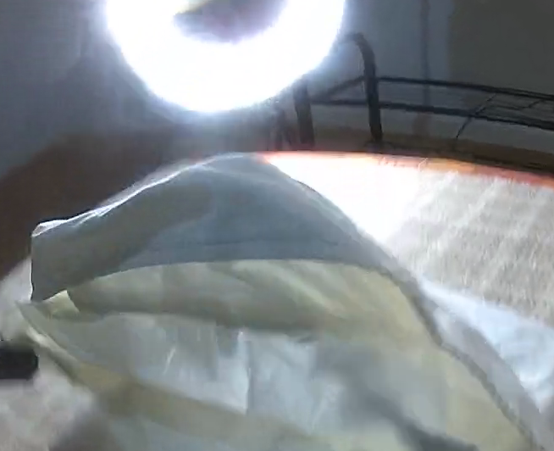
Q: Which has the lower depth value, the point at (257, 92) or the point at (491, 45)?
A: the point at (257, 92)
Q: If you measured from the camera, would the point at (439, 286) or the point at (388, 203) be closer?
A: The point at (439, 286) is closer.
Q: Estimate how far from the lens the point at (534, 69) is. (Unit: centimetres)
A: Around 131.9 cm.
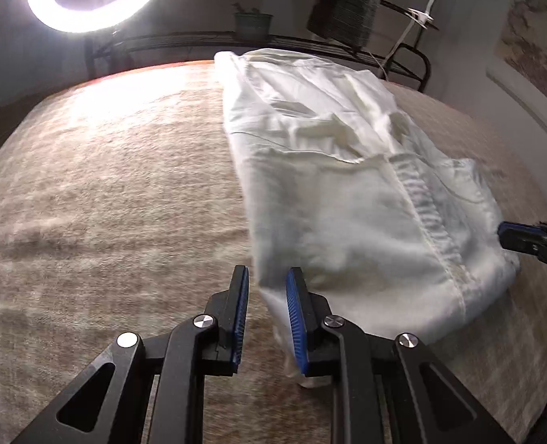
Q: Which has the lower depth value, the point at (184, 262) or the point at (308, 210)?
A: the point at (184, 262)
Q: If you measured from the camera, would the point at (136, 133) or the point at (439, 67) be closer?
A: The point at (136, 133) is closer.
Q: Estimate how far from the lens the point at (270, 381) is. (Unit: centimetres)
A: Around 10.7 cm.
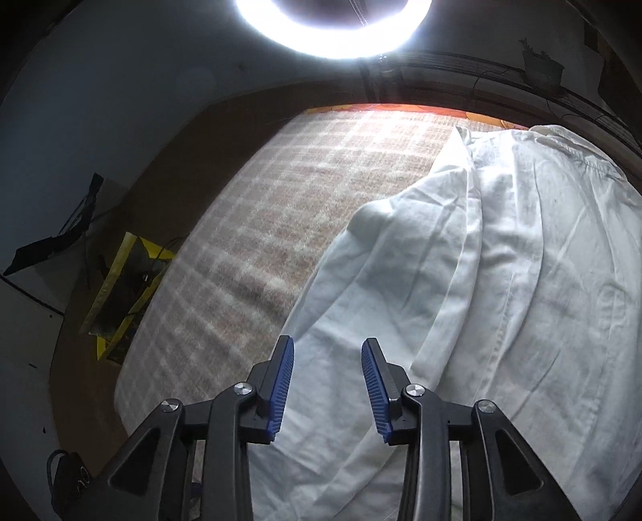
Q: Which has the lower depth value, the white garment at (502, 281) or the checked blanket at (261, 209)?
A: the white garment
Q: If you measured from the camera, would the point at (299, 181) or the point at (191, 448) be closer?
A: The point at (191, 448) is closer.
Q: Estimate how far from the lens the point at (480, 291) is. (Unit: centimetres)
A: Around 15.5 cm.
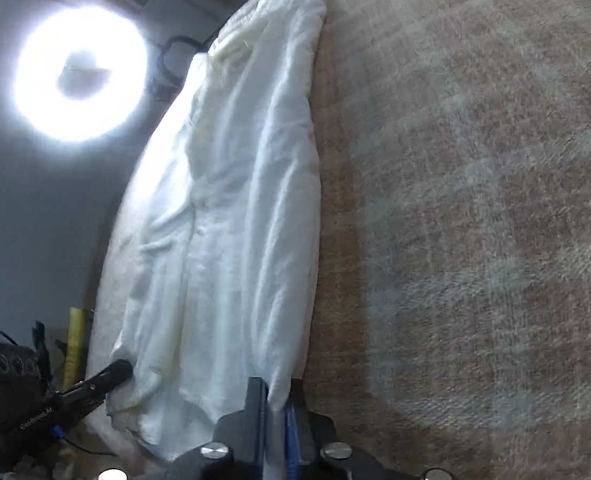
Q: Which has the lower depth value, the plaid blanket at (505, 252) or the point at (436, 119)?
A: the plaid blanket at (505, 252)
Q: If you measured from the camera, would the point at (348, 342) or the point at (357, 102) be closer?
A: The point at (348, 342) is closer.
Q: Estimate how far from the lens the point at (341, 376) is. (Unit: centimetres)
A: Around 12.3 cm.
